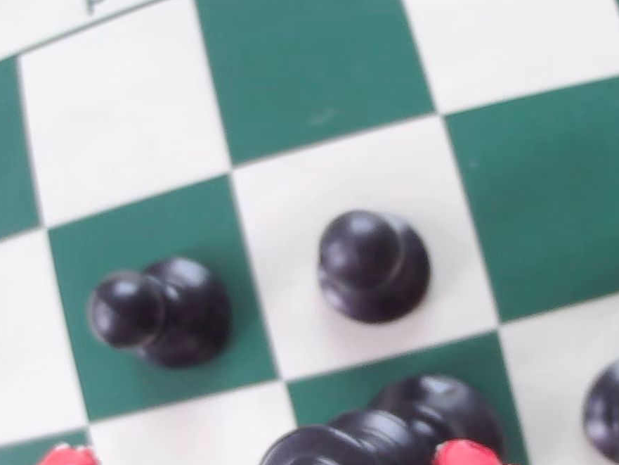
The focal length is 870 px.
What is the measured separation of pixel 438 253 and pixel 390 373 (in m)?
0.021

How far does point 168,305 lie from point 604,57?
3.39 inches

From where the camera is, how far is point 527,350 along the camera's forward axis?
14.0 centimetres

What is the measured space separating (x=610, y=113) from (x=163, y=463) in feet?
0.326

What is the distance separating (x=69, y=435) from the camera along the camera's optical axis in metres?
0.150

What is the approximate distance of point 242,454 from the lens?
14.5 cm

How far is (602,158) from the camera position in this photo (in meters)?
0.142

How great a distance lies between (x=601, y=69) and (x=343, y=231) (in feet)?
0.198

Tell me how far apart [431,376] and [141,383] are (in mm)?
51

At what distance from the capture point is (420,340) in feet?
0.468

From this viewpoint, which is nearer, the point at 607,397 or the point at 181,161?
the point at 607,397

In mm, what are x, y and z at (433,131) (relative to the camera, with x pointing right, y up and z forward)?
(21, 17, 147)

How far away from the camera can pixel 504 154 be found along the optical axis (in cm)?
14.4

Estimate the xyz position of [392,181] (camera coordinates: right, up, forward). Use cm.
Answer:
(1.4, 0.9, 14.7)

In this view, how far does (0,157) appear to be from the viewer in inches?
6.27

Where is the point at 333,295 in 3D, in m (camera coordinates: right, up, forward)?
(0.004, -0.010, 0.140)

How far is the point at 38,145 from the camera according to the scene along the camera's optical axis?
0.158m

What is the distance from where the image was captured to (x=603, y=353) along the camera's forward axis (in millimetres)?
138

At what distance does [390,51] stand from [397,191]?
25mm
